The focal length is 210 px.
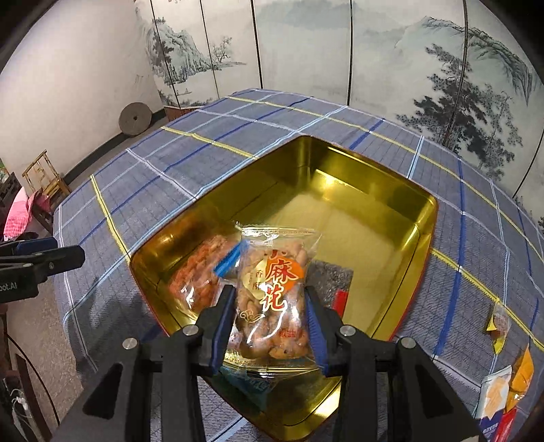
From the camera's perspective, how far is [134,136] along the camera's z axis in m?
2.164

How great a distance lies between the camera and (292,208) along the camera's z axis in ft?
0.735

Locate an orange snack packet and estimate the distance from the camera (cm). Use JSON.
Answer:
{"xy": [197, 278], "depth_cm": 15.9}

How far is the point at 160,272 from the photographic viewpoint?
0.172 meters

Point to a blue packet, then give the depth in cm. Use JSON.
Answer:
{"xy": [251, 384], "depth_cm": 10.6}

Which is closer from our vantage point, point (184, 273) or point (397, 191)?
point (184, 273)

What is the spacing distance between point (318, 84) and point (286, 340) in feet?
3.636

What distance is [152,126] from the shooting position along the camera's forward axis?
2.254 meters

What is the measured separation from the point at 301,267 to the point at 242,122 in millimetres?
376

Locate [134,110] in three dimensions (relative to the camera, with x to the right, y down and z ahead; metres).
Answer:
(-1.734, -1.617, 1.944)

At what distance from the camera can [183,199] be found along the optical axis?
250mm

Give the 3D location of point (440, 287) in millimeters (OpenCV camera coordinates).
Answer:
(171, 52, 150)

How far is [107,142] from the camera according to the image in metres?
1.967

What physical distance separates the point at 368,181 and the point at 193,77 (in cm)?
169.1

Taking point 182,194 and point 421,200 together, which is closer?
point 421,200

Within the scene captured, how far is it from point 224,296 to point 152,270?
0.334 feet

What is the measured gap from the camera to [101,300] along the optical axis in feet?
0.549

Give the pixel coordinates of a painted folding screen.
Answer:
(374, 51)

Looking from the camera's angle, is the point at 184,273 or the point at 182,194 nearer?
the point at 184,273

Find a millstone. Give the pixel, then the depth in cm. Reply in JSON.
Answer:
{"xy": [135, 119], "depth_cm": 202.1}

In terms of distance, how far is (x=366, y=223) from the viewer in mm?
205
